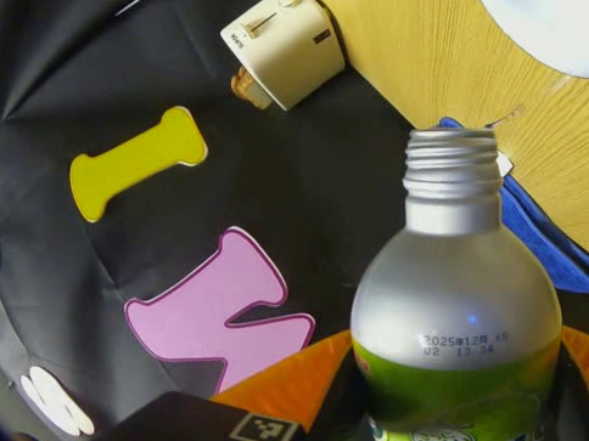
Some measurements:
What's the camera depth reading for the surface at [550, 133] (centimetres)?
23.8 cm
Looking at this photo, what's the depth of the surface at [439, 58] (centimetres)?
31.6 cm
Which of the two, the surface at [533, 84] or the surface at [234, 49], is further from the camera?
The surface at [234, 49]
How far does the camera sit from the surface at [382, 416] (centimetres)?
10.4 cm
Report the depth value at the surface at [570, 157]. In centimetres, please.
23.8 cm
What is the distance between the surface at [439, 58] and the surface at [570, 157], measured point to point (centimetres)?
16.5 cm
Report the depth value at the surface at [291, 374]. In centimetres, please.
11.6 cm
